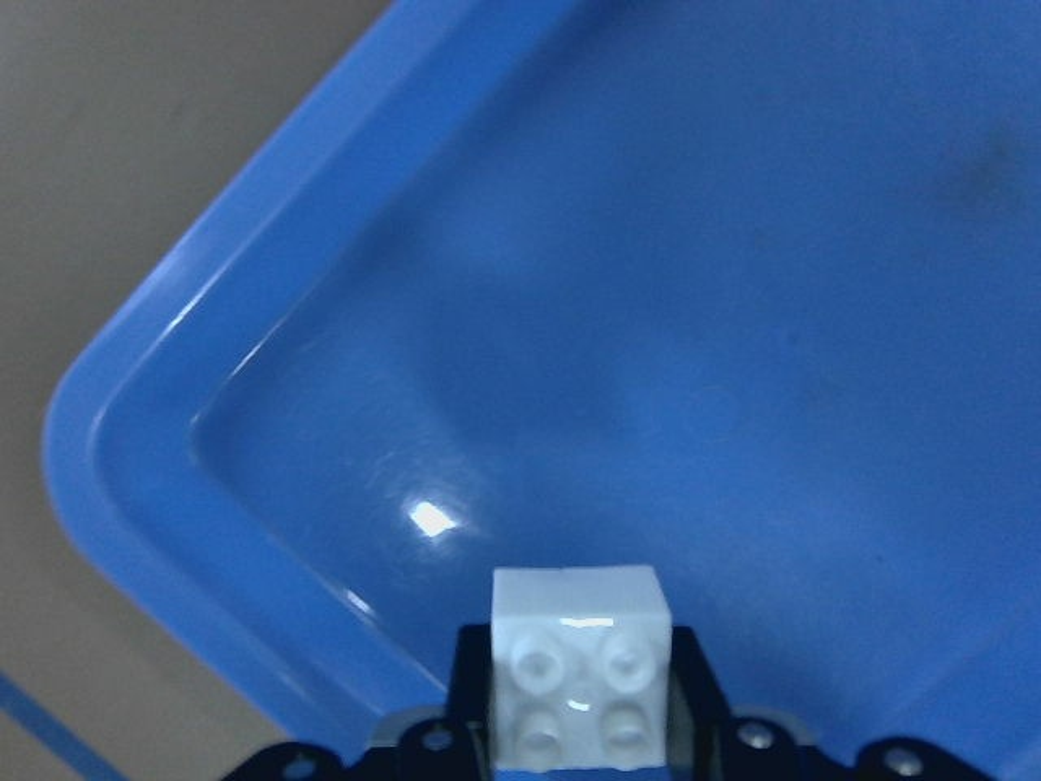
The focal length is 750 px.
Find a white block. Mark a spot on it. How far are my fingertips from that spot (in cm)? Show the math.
Where the fingertips would meet: pixel (583, 664), depth ≈ 16.0 cm
White block: pixel (583, 633), depth ≈ 13.6 cm
Forward = object depth - fingertip depth = 13.6 - 16.0 = -2.4 cm
Right of the fingertips ≈ -0.2 cm
Down from the fingertips ≈ -1.4 cm
Distance = √(forward² + right² + down²) = √((-2.4)² + (-0.2)² + (-1.4)²) = 2.8 cm
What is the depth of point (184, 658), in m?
0.233
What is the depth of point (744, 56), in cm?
20.1
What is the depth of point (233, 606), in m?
0.202
